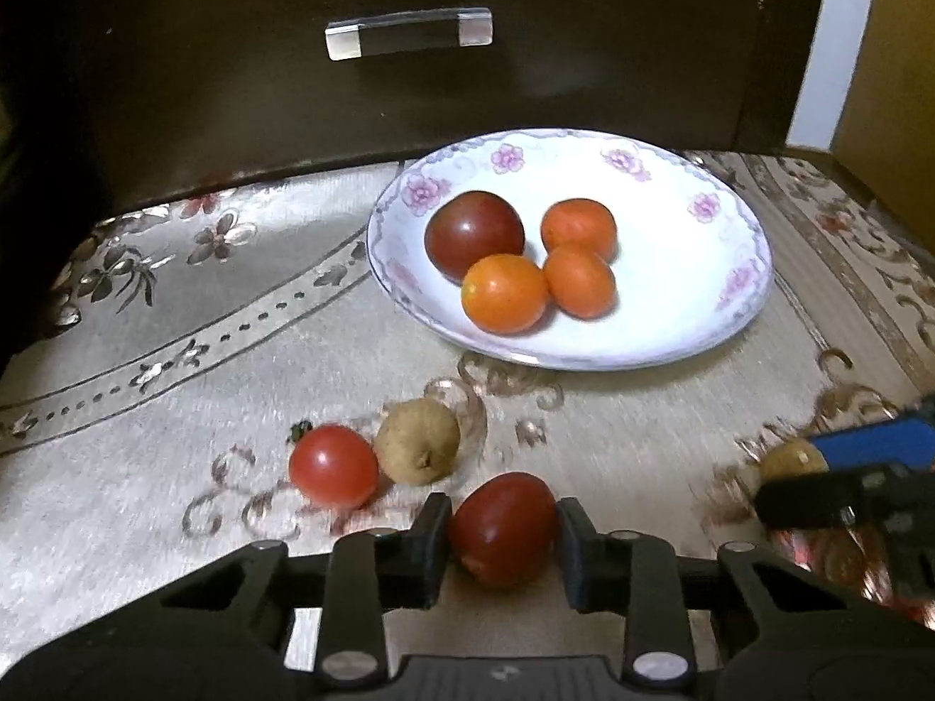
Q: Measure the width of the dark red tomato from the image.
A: Probably around 0.032 m.
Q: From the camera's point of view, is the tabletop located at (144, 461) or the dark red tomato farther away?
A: The farther one is the tabletop.
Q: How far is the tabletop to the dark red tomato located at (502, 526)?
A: roughly 0.153 m
